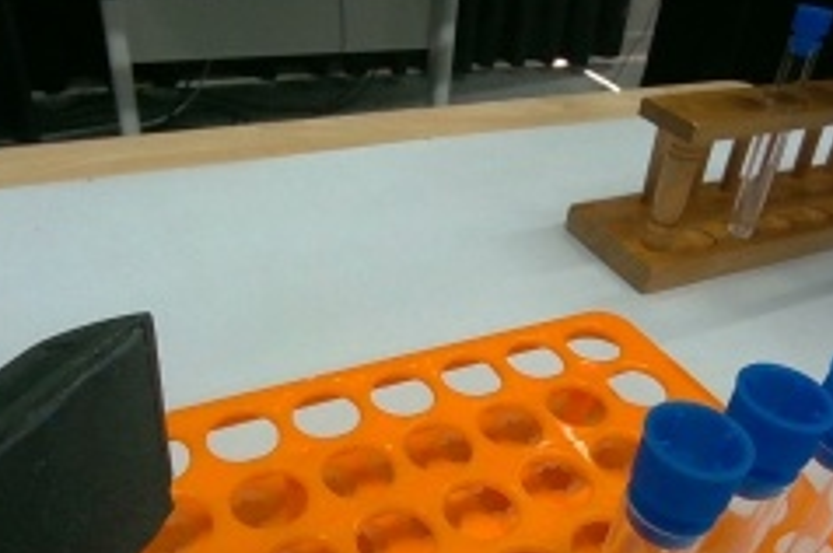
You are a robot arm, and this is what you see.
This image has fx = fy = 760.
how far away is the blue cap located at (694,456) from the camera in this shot Depth: 114 millimeters.
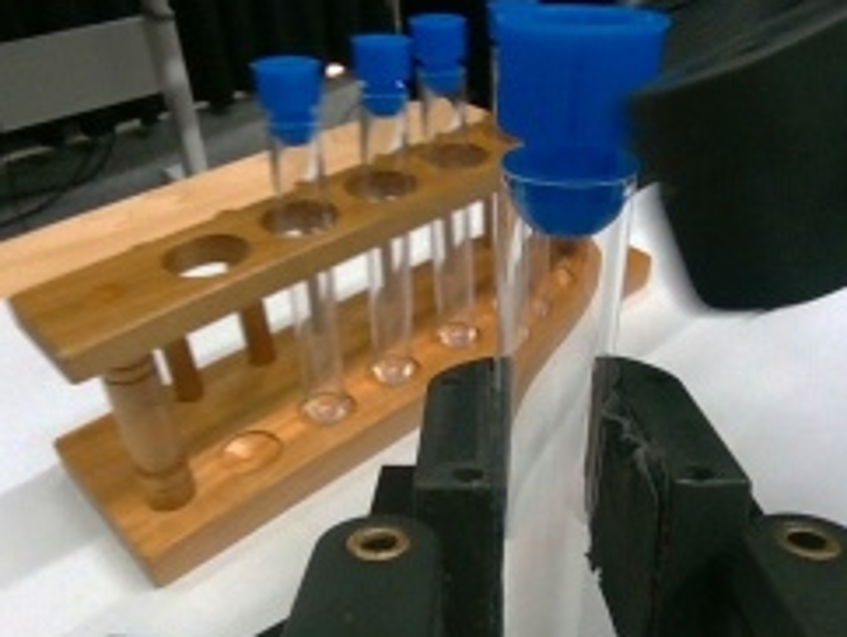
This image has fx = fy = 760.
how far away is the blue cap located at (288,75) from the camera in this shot Depth: 192 millimeters.
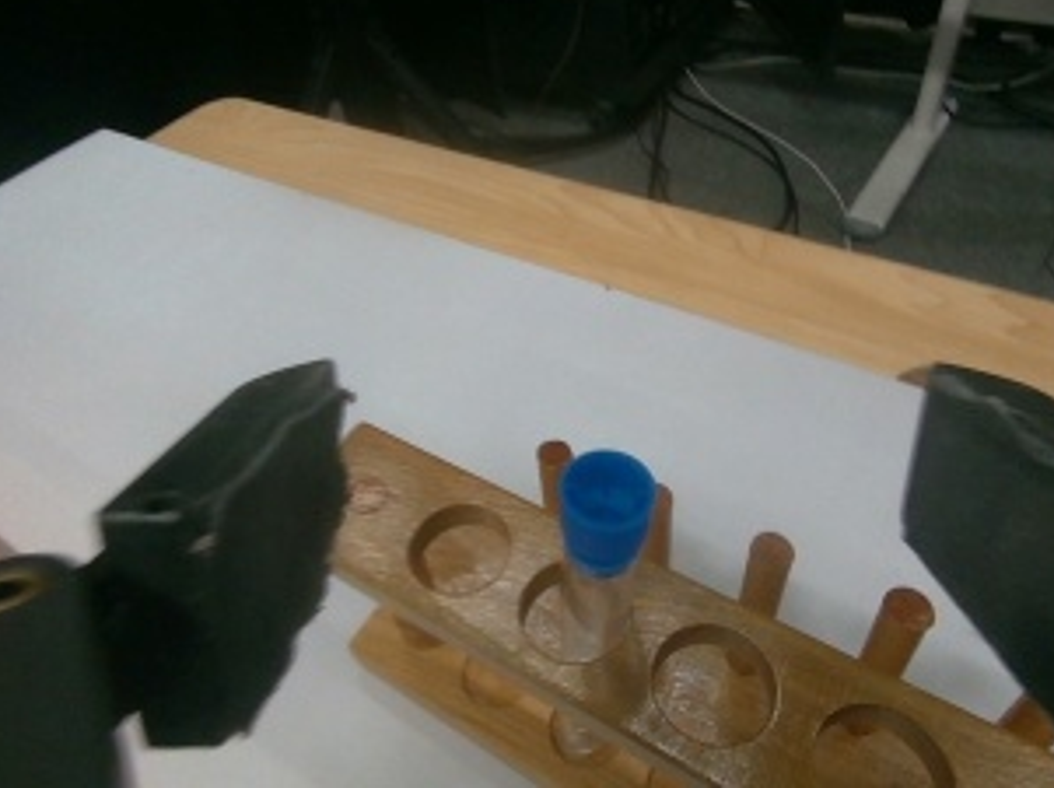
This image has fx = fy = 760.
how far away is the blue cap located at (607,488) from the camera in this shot Depth: 127 millimeters.
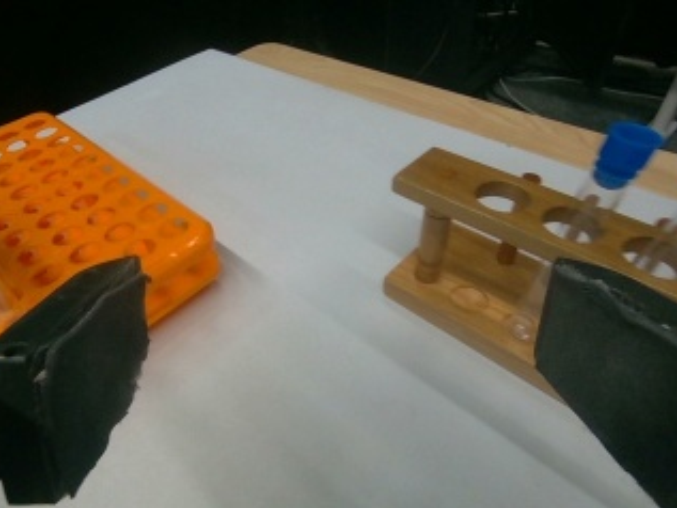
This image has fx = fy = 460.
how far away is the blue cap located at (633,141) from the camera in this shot Depth: 154 millimeters.
